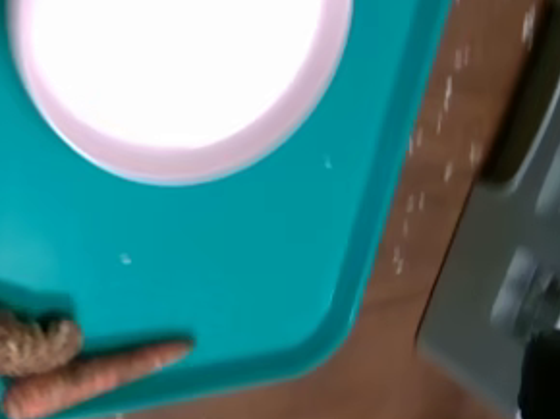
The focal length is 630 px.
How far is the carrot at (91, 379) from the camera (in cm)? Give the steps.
Actual span ≈ 12.3 cm
Endpoints: (2, 408), (191, 347)
Span in the image = √((191 - 2)² + (408 - 347)²) = 199 px
Depth = focal length × actual span / span in the image = 630 × 12.3 / 199 = 38.9 cm
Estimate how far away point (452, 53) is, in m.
0.448
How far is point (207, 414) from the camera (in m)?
0.467
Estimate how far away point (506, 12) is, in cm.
45.8
